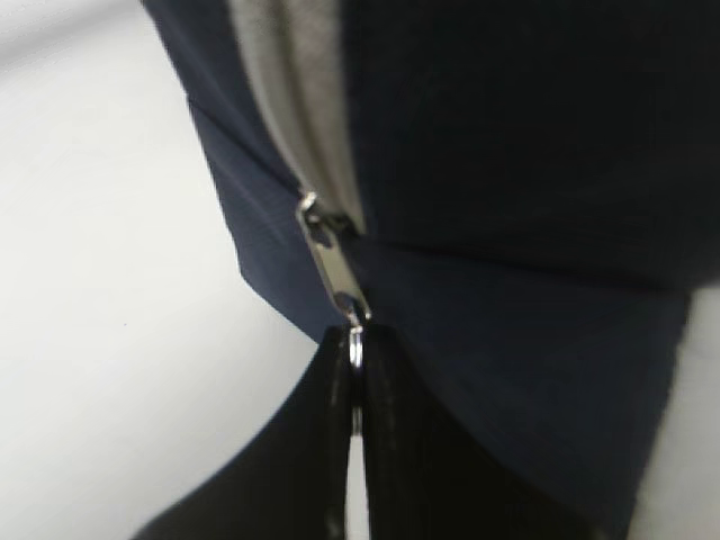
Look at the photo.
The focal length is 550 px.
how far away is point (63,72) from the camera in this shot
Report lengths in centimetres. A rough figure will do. 35 centimetres
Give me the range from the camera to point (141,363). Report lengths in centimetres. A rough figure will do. 19 centimetres
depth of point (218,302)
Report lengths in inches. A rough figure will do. 8 inches
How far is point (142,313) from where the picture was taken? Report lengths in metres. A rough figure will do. 0.21 metres
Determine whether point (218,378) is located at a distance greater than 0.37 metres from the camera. No
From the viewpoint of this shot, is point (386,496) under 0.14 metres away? Yes
